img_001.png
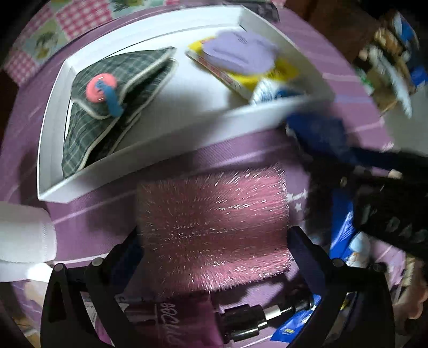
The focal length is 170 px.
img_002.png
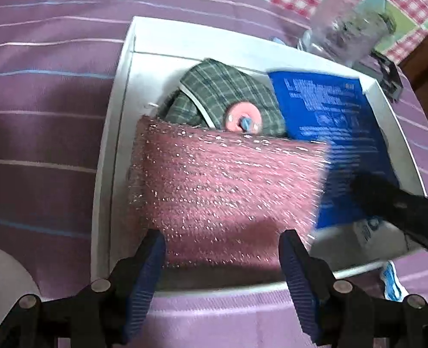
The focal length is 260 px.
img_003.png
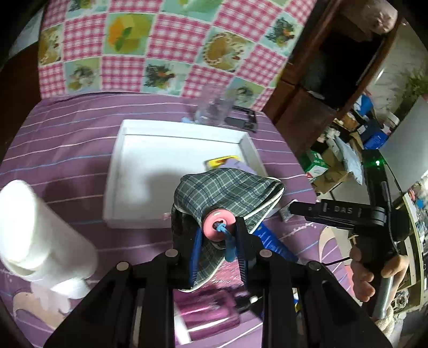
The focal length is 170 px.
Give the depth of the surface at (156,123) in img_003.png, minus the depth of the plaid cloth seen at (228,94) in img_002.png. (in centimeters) 13.2
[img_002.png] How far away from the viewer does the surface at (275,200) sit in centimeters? 13.9
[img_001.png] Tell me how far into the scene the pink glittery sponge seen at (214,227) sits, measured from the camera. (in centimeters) 10.0
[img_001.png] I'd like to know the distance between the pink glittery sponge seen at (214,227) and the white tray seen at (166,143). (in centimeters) 6.0
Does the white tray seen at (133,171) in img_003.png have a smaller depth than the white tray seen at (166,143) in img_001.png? No
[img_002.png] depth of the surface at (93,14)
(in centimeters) 22.6
